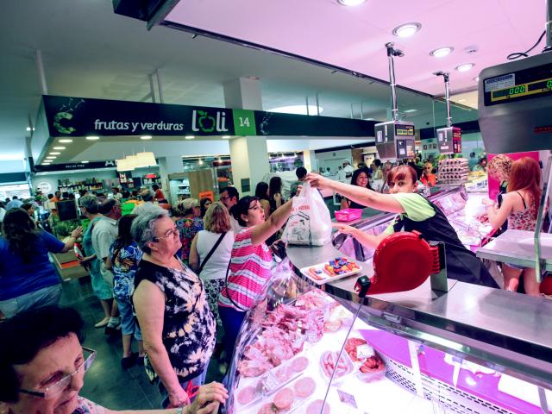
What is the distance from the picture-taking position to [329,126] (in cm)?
913

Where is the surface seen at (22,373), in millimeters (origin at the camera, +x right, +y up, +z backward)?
(-788, -517, -917)

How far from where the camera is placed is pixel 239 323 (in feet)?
8.38

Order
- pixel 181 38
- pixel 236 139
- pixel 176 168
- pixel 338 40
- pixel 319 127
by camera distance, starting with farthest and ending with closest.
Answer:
1. pixel 176 168
2. pixel 319 127
3. pixel 236 139
4. pixel 181 38
5. pixel 338 40

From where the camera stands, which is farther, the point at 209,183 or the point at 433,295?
the point at 209,183

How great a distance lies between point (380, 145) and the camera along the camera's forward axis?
403 centimetres

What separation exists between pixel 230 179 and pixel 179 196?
332 centimetres

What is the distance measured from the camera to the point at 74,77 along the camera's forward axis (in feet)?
18.6

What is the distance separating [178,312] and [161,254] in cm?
39

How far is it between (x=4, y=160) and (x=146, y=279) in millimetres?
25979

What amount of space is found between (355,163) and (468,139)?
7013 millimetres

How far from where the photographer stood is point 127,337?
3557mm

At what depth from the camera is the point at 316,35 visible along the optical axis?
2.86 m

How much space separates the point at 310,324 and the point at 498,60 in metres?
4.96

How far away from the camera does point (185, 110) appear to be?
5695 mm

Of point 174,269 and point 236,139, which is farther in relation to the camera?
point 236,139

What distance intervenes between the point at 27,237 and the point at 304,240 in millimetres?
3100

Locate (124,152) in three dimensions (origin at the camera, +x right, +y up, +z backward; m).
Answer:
(-6.92, 2.51, -13.48)

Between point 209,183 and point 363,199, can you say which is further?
point 209,183

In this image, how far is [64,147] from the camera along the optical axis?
5.98m

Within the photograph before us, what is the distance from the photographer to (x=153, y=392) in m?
2.96

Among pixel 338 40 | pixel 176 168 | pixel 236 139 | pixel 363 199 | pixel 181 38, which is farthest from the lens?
pixel 176 168

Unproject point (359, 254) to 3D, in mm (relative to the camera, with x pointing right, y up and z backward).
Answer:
(740, -426, -2619)
